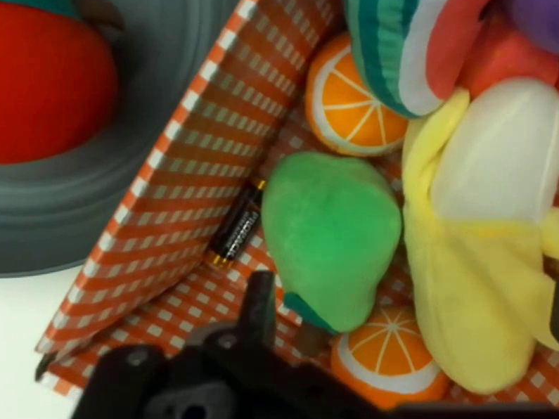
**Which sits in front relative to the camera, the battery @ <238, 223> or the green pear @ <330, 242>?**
The green pear is in front.

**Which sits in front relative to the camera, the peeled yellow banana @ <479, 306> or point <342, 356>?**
The peeled yellow banana @ <479, 306> is in front.

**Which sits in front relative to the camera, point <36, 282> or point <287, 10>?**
Point <287, 10> is in front.

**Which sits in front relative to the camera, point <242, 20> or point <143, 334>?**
Point <242, 20> is in front.

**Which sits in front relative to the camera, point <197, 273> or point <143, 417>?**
Point <143, 417> is in front.

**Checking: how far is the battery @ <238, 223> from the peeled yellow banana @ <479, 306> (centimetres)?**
Around 12.0 cm.

